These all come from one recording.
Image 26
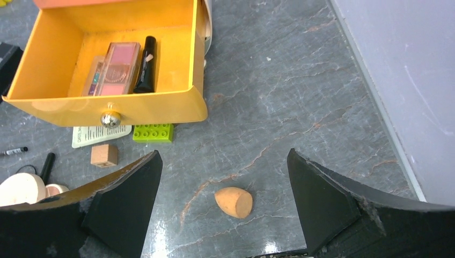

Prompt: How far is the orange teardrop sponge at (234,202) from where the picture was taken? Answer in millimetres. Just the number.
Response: 314

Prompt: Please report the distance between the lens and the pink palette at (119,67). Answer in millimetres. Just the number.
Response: 325

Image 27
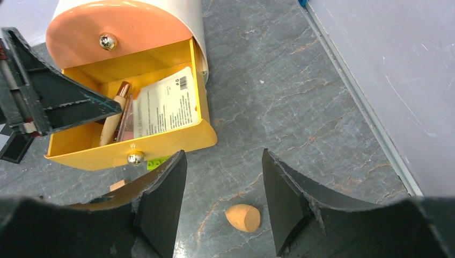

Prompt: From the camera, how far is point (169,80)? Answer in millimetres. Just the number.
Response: 352

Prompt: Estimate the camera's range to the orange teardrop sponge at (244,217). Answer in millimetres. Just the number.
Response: 347

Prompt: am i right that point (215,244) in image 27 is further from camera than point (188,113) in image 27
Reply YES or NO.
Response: YES.

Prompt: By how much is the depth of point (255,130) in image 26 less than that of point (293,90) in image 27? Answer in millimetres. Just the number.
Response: 72

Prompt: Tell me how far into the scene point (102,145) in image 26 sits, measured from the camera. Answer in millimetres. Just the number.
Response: 381

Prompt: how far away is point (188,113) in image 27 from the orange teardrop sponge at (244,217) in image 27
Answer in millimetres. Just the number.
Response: 175

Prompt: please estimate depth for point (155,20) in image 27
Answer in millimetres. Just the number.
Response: 302

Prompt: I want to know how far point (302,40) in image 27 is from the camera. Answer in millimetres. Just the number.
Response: 512

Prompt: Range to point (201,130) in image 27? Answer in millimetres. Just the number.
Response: 297

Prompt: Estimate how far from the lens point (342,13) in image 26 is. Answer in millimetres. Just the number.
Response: 509

